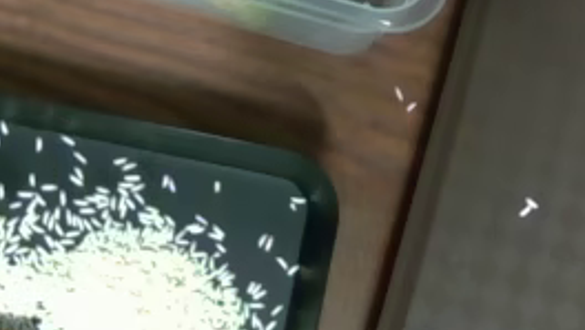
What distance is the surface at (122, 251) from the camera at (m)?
~0.331 metres
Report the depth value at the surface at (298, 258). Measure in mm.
~335 millimetres
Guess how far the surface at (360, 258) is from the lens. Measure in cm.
~33.9 centimetres
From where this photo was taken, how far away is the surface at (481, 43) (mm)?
~347 millimetres
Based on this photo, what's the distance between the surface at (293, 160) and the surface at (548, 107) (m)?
~0.129 metres
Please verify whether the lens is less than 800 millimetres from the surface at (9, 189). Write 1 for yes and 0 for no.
1
